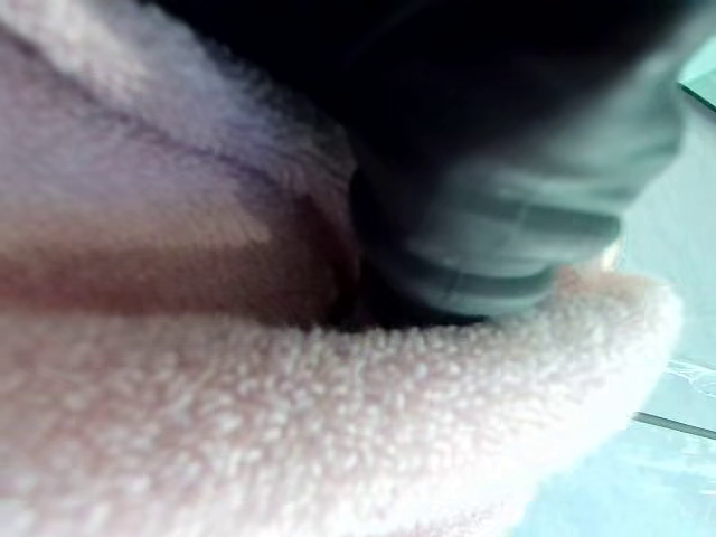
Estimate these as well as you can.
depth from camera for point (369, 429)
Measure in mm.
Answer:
From the lens, point (369, 429) is about 84 mm away.
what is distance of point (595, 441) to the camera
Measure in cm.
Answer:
Point (595, 441) is at a depth of 8.4 cm.
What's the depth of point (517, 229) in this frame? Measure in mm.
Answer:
From the lens, point (517, 229) is about 81 mm away.
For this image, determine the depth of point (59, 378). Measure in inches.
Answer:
The estimated depth of point (59, 378) from the camera is 2.9 in.
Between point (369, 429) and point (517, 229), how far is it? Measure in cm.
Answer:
The actual distance between point (517, 229) and point (369, 429) is close to 6.1 cm.
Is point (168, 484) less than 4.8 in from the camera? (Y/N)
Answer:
Y
